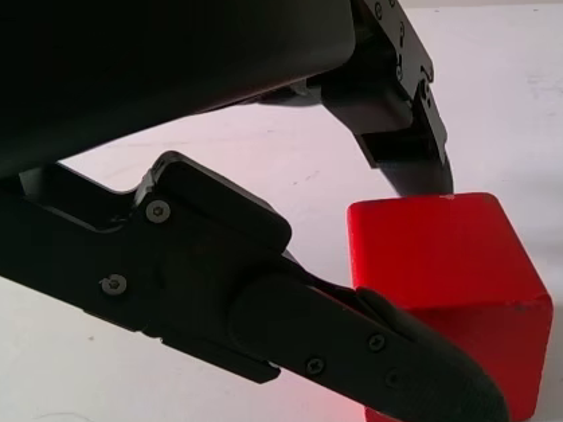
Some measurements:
**Which lies at the greater depth: pixel x=101, y=399 or pixel x=519, y=82?**
pixel x=519, y=82

**how far apart pixel x=101, y=399 and pixel x=230, y=148
Report lengths in centimetres. Just the number.**
15.3

**Distance between pixel x=223, y=417 and pixel x=254, y=397 please
Report lengths in centimetres. Just the number.**
1.0

**Give the depth of pixel x=230, y=148 relative to the camera. Report lengths in centimetres. Just the number.**
28.7

**Checking: how far is pixel x=169, y=376 from my camera right now, in centimetres? Just the number.**
17.2

**Relative to pixel x=223, y=417, how far back does pixel x=479, y=22 sit, in centimetres? Just the number.**
23.4

